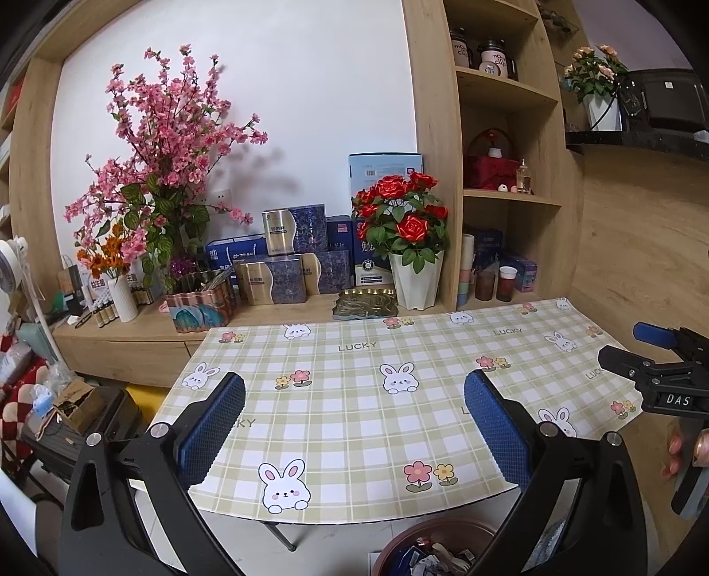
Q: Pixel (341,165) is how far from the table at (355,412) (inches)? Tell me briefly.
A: 34.2 in or so.
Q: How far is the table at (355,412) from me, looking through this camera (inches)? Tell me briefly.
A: Estimated at 18.0 in.
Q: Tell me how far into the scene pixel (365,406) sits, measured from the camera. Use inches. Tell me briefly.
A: The camera is 18.5 in from pixel (365,406).
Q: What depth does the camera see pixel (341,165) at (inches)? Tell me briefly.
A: Pixel (341,165) sits about 38.0 in away.
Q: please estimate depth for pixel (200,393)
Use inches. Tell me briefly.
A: 19.6 in from the camera.
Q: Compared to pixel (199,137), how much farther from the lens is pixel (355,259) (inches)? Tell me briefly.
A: 13.4 in.
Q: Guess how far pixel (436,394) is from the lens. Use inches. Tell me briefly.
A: I'd estimate 18.9 in.
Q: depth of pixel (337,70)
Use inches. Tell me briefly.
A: Estimated at 31.6 in.
